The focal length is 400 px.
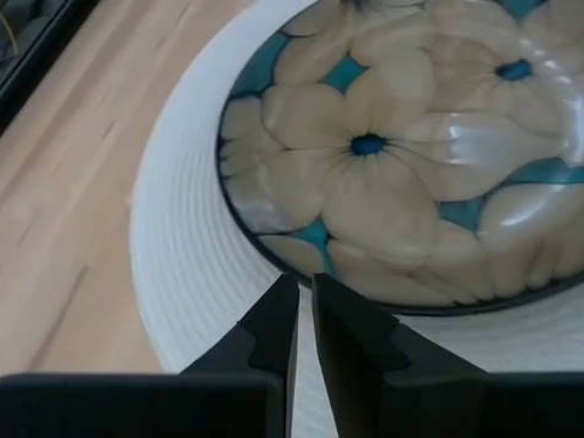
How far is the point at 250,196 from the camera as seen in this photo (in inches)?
8.14

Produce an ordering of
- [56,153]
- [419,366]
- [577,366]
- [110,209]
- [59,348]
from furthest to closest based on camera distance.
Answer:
[56,153] → [110,209] → [59,348] → [577,366] → [419,366]

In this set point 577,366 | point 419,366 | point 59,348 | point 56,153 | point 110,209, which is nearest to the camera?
point 419,366

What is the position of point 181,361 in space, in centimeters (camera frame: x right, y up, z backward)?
(-5.7, -7.3, -19.8)

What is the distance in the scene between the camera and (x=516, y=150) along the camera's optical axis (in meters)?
0.19

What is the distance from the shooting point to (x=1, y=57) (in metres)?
2.17

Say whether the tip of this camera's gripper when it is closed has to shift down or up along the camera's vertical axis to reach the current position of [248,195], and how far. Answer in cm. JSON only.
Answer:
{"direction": "up", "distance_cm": 3.2}

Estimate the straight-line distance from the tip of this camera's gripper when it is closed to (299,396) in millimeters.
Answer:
88

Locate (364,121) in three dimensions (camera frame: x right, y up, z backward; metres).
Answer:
(0.040, 0.055, -0.224)

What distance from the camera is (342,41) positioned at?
0.25 meters

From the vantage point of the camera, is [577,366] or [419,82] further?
[419,82]

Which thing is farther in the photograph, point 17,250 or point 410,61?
point 17,250

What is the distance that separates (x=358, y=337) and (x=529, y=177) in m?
0.15

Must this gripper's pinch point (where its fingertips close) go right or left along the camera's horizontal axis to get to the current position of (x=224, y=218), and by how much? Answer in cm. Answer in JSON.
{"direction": "left", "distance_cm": 4.3}

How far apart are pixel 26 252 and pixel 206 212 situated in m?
0.14

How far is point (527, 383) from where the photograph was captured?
35 millimetres

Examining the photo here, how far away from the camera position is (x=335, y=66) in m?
0.25

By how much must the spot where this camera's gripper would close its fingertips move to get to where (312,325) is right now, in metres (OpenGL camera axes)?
(0.006, -0.031, -0.079)

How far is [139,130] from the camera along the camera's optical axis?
293 millimetres

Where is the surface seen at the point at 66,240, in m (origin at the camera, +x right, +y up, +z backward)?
(-0.157, -0.015, -0.263)

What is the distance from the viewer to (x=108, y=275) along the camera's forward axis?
0.24 m

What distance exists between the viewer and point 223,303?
0.21m

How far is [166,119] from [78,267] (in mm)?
120

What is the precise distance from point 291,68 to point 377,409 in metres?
0.23

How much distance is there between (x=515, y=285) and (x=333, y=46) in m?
0.17

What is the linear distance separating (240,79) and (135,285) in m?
0.14
